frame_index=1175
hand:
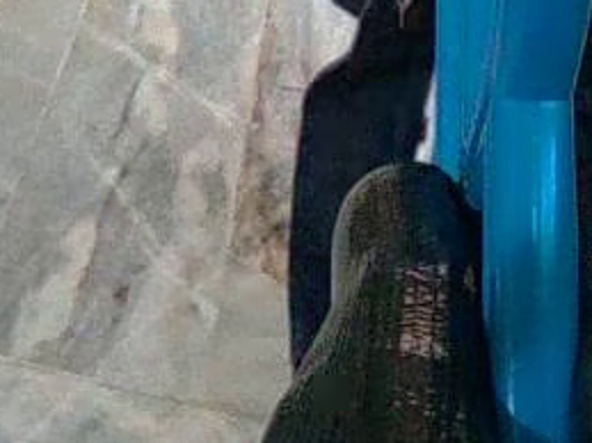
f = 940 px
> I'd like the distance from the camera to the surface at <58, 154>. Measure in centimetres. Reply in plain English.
The surface at <58, 154> lies at roughly 131.7 cm from the camera.
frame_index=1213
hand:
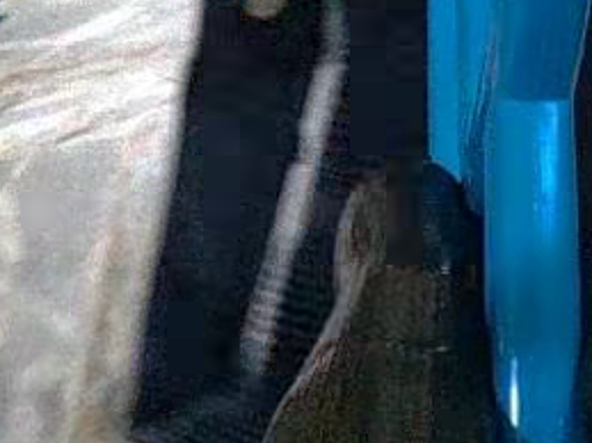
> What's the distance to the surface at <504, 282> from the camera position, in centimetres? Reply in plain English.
The estimated depth of the surface at <504, 282> from the camera is 6.7 cm.
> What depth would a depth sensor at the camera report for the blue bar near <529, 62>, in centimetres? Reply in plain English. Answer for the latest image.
Along the camera's viewing axis, the blue bar near <529, 62> is 6.6 cm out.
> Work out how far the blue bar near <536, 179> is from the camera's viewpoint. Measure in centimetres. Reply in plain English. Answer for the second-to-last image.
The image puts the blue bar near <536, 179> at a depth of 6.9 cm.
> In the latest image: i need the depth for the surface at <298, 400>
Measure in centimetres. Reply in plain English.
Along the camera's viewing axis, the surface at <298, 400> is 6.5 cm out.
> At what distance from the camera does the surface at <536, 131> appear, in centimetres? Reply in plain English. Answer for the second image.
The camera sees the surface at <536, 131> at a depth of 6.8 cm.
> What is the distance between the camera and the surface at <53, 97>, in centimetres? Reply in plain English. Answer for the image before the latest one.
In camera coordinates, the surface at <53, 97> has a depth of 140.2 cm.
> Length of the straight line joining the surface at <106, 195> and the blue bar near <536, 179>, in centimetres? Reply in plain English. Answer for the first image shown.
The actual distance between the surface at <106, 195> and the blue bar near <536, 179> is close to 119.6 cm.
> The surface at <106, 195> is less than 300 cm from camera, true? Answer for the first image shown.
Yep.
